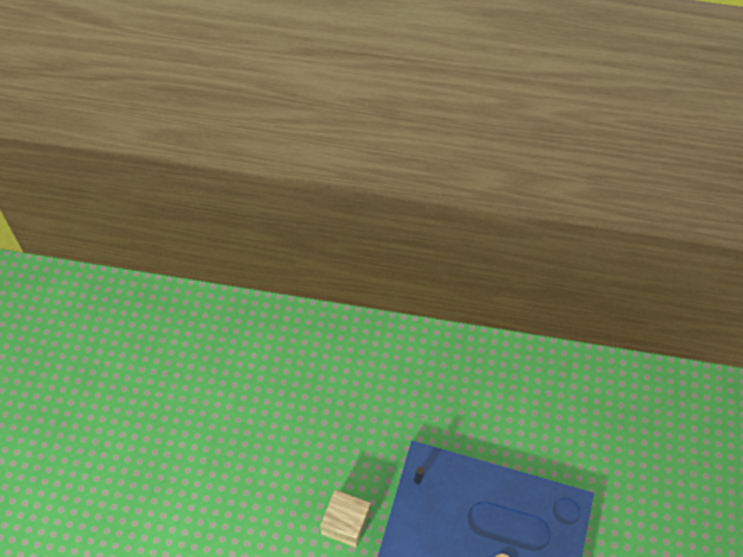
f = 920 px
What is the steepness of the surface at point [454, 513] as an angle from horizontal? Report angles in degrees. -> Approximately 0°
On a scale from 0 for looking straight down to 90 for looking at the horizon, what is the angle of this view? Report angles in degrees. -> Approximately 31°
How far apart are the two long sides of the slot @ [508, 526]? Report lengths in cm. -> Approximately 4 centimetres
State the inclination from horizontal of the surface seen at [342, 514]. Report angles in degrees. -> Approximately 0°
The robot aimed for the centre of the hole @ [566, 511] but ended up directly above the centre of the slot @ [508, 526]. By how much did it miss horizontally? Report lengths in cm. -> Approximately 6 centimetres
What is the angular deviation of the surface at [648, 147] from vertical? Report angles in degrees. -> Approximately 0°
